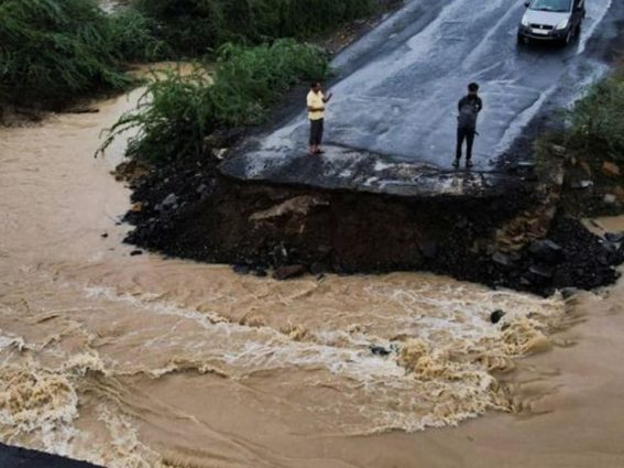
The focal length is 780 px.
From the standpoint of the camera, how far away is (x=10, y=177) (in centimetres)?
1562

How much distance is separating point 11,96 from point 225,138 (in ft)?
26.9

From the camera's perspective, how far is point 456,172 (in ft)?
41.3

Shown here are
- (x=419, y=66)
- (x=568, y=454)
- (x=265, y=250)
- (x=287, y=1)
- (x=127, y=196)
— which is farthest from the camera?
(x=287, y=1)

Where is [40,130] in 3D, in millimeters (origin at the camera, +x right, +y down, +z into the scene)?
(-6624, -2527, 18639)

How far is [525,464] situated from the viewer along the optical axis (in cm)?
847

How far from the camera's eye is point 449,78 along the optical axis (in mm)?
17589

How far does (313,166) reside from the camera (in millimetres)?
12904

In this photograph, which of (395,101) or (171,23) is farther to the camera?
(171,23)

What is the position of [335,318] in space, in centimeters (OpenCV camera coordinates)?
(31, 117, 1092)

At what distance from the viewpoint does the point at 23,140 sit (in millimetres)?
17920

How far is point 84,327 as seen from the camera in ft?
35.2

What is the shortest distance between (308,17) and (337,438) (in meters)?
17.2

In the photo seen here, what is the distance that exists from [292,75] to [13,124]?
716 centimetres

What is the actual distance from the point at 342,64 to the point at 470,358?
35.8ft

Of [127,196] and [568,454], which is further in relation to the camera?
[127,196]

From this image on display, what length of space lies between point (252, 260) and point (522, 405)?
470cm

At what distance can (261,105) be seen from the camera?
16.1 m

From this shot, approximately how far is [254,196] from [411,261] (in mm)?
2692

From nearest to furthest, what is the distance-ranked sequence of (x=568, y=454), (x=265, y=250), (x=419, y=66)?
(x=568, y=454) → (x=265, y=250) → (x=419, y=66)

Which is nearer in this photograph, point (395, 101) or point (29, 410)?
point (29, 410)

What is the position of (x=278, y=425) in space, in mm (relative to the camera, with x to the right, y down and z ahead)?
(-380, 2187, 8955)

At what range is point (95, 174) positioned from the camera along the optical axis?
15745 millimetres
